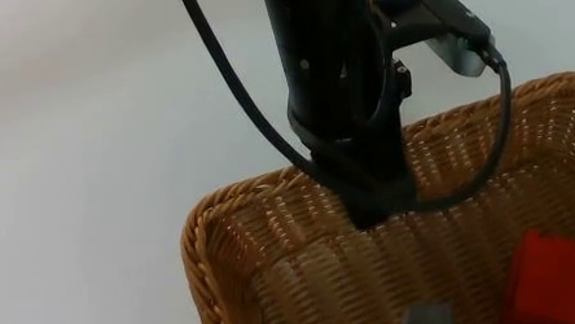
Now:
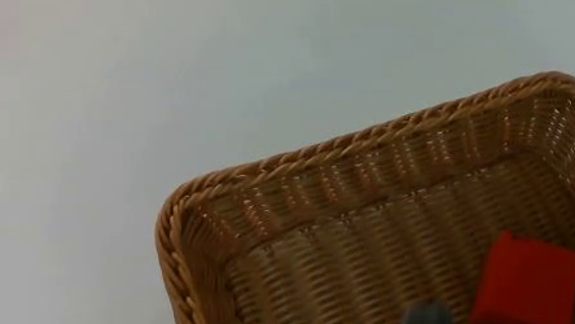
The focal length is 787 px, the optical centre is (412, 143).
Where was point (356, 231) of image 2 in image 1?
[380, 239]
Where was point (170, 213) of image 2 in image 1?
[194, 224]
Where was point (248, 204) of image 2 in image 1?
[270, 215]
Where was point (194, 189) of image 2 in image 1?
[217, 201]
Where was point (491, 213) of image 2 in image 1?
[514, 216]
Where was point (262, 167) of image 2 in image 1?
[282, 177]
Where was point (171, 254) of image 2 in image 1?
[197, 265]
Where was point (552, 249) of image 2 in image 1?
out of view
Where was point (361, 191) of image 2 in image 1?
hidden
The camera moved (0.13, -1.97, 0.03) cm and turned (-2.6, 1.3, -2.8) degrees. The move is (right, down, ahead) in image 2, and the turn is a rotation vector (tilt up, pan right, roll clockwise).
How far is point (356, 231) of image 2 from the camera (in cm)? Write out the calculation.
Same point in image 1: (380, 239)
Lens distortion: small
Corrected for the turn = (380, 239) rotated by (2.6, -1.3, 2.8) degrees = (359, 201)
Disparity in y = 201 - 231 = -30 px
Pixels from centre = 201 - 143 = 58 px
Depth = (focal length * move down - pixels from centre * move ahead) / disparity = (787 * (-1.97) - 58 * 0.03) / (-30) = (-1550.39 - 1.74) / (-30) = -1552.13 / (-30) = 51.7 cm
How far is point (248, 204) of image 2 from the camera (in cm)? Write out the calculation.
Same point in image 1: (270, 215)
Lens distortion: small
Corrected for the turn = (270, 215) rotated by (2.6, -1.3, 2.8) degrees = (249, 172)
Disparity in y = 172 - 204 = -32 px
Pixels from centre = 172 - 143 = 29 px
Depth = (focal length * move down - pixels from centre * move ahead) / disparity = (787 * (-1.97) - 29 * 0.03) / (-32) = (-1550.39 - 0.87) / (-32) = -1551.26 / (-32) = 48.5 cm
